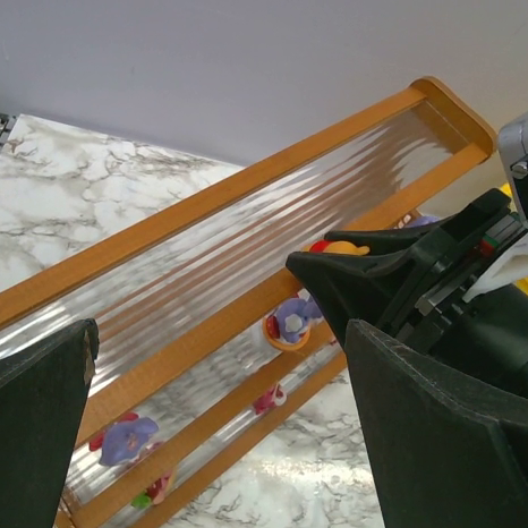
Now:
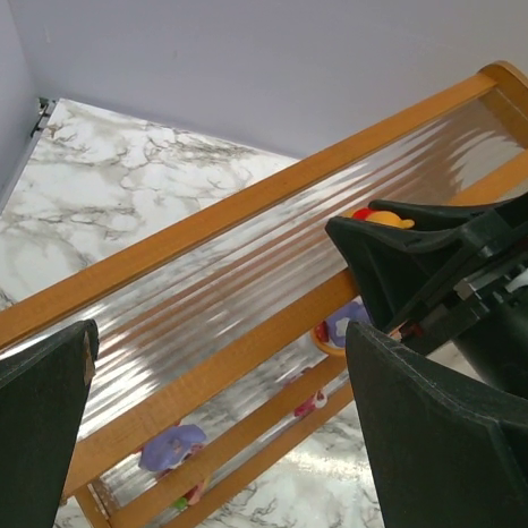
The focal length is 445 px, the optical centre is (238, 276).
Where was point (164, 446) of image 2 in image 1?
[120, 440]
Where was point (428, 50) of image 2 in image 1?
[369, 66]
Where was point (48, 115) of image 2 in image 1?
[8, 130]
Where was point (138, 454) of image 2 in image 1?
[99, 452]
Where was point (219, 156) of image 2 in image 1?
[178, 168]
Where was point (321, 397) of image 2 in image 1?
[280, 394]
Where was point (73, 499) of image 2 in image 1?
hidden
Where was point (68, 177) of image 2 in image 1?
[29, 190]
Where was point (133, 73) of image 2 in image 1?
[92, 88]
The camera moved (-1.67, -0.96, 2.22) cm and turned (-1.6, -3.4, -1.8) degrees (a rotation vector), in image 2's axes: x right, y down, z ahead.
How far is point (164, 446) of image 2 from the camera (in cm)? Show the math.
Match in image 1: (120, 440)
Lens distortion: small
With the camera's turn undone = (120, 440) rotated by (1.6, 3.4, 1.8) degrees = (144, 421)
Parallax in y = 421 − 446 = -25 px
Pixels from centre = 421 − 276 = 145 px
Depth = (focal length × move down − pixels from centre × move ahead) ÷ parallax = (445 × (-0.96) − 145 × 2.22) ÷ (-25) = (-427.2 − 321.9) ÷ (-25) = -749.1 ÷ (-25) = 30.0 cm
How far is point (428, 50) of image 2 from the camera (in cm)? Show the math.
Match in image 1: (369, 66)
Lens distortion: small
With the camera's turn undone = (369, 66) rotated by (1.6, 3.4, 1.8) degrees = (407, 51)
Parallax in x = 407 − 428 = -21 px
Pixels from centre = 407 − 238 = 169 px
Depth = (focal length × move right − pixels from centre × move ahead) ÷ parallax = (445 × (-1.67) − 169 × 2.22) ÷ (-21) = (-743.15 − 375.18) ÷ (-21) = -1118.33 ÷ (-21) = 53.3 cm
